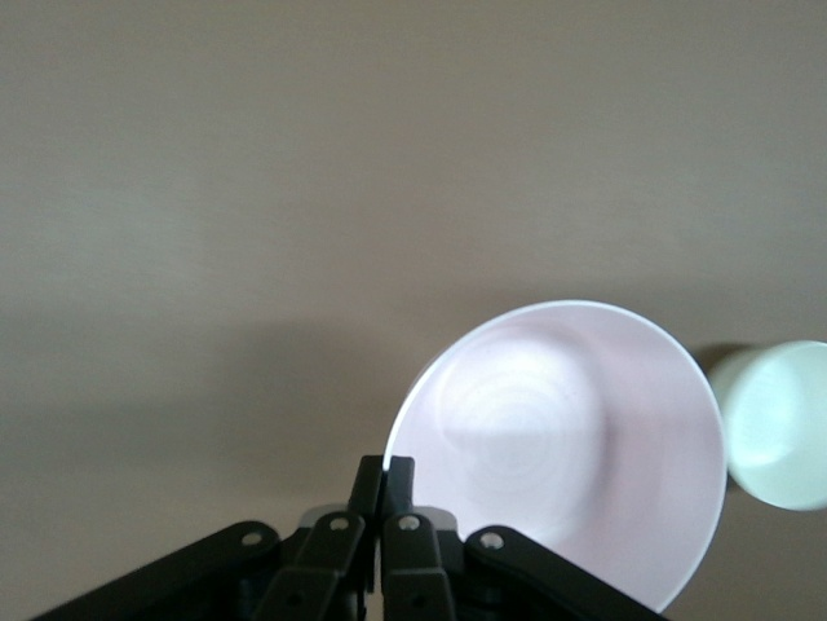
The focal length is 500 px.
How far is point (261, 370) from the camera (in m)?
0.339
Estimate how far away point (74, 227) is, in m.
0.319
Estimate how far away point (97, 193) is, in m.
0.319
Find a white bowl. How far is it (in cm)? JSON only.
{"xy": [775, 427], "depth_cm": 36.1}
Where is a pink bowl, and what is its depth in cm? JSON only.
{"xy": [567, 453], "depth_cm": 20.9}
